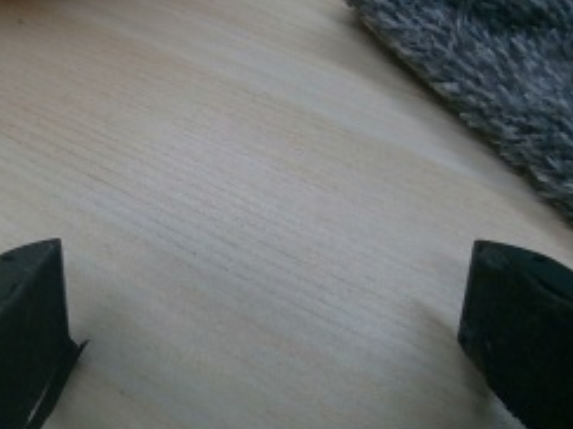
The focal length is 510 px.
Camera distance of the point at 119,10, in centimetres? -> Roughly 15.0 centimetres from the viewpoint.
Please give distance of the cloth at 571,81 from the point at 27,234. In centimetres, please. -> Straight line: 12.9 centimetres.
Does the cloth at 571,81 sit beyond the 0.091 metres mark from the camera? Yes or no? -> Yes
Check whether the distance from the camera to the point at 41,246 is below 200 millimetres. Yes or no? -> Yes
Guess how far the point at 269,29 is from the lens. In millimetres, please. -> Maybe 151 millimetres.
